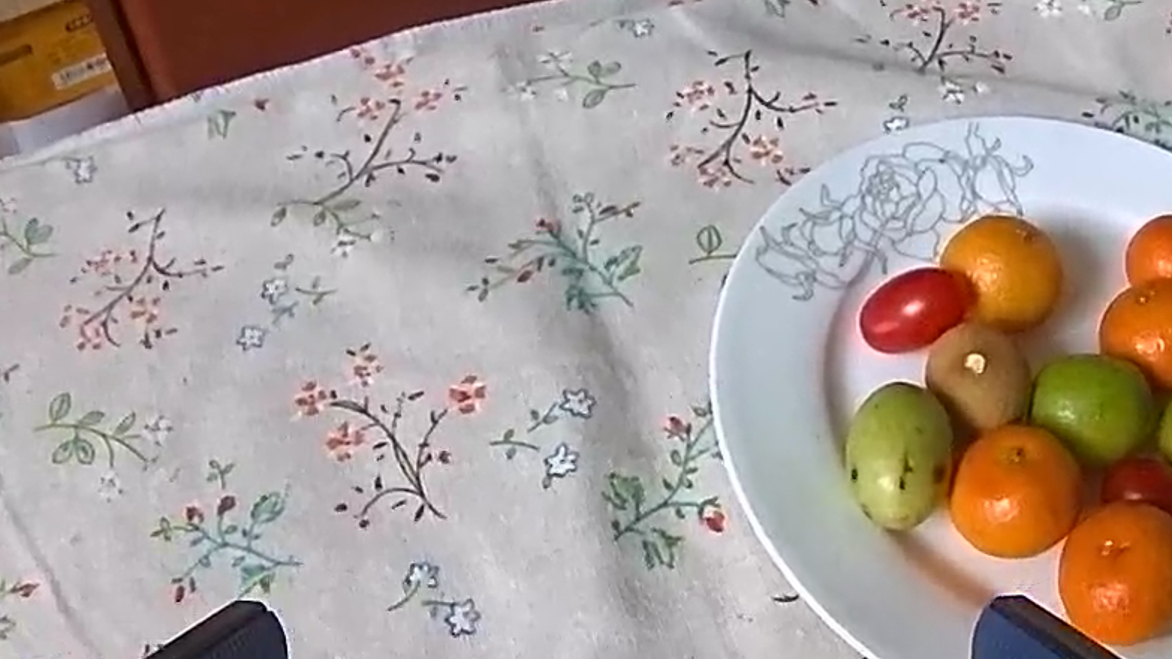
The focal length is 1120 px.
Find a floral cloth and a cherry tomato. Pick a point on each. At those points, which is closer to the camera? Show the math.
Floral cloth: pixel (351, 339), depth ≈ 31.0 cm
Cherry tomato: pixel (916, 304), depth ≈ 28.0 cm
Comparison: 28.0 < 31.0
Closer: cherry tomato
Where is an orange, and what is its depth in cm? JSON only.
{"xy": [1124, 568], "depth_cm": 22.7}
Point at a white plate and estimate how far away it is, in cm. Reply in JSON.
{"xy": [792, 366], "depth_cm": 28.6}
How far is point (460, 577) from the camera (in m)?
0.265
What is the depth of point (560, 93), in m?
0.355
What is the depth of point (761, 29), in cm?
37.5
